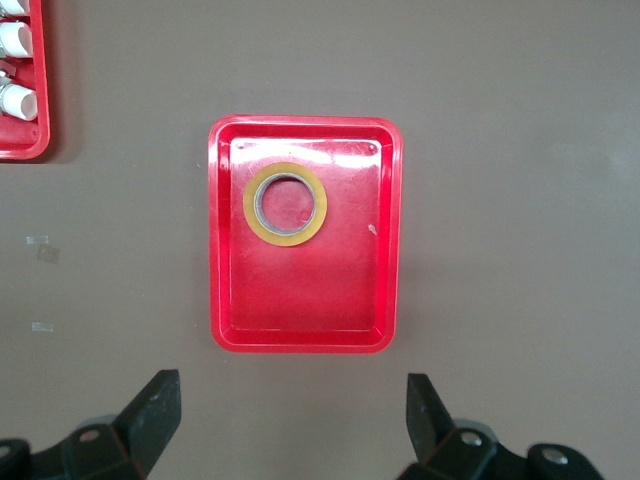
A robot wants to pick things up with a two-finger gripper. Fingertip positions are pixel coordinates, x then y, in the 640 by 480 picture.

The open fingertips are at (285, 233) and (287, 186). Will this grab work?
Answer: No

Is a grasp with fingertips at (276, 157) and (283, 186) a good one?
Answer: Yes

